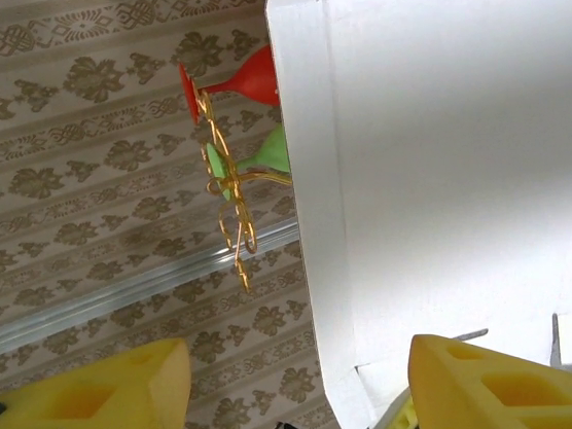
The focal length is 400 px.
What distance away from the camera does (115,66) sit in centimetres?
50.4

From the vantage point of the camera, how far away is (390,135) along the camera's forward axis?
0.599ft

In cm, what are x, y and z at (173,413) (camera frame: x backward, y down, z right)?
(-8.5, 4.2, -2.4)

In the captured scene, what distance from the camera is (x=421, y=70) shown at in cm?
17.3

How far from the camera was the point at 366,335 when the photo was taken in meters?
0.228

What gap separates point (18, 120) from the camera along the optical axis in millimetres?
506

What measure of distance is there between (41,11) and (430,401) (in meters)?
0.515

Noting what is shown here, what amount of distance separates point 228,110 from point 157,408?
598 mm

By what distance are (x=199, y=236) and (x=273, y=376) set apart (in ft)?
1.062

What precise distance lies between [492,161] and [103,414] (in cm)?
19.8

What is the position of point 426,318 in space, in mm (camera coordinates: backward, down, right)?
(-231, 60, 81)

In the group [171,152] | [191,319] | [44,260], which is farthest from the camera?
[191,319]

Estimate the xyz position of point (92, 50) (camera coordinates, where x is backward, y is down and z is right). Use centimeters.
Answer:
(-47.7, -19.6, -23.2)

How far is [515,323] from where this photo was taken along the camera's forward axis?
0.797ft

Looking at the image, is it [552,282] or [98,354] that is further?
[98,354]

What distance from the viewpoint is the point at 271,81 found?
47.1cm

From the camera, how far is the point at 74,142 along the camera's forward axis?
564mm

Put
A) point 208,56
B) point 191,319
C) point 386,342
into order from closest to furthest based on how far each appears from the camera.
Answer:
point 386,342 < point 208,56 < point 191,319

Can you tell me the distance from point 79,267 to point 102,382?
80.0cm

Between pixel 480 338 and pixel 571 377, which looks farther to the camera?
pixel 480 338

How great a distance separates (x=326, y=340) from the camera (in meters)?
0.216

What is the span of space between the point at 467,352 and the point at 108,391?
69mm

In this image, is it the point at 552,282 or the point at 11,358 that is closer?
the point at 552,282
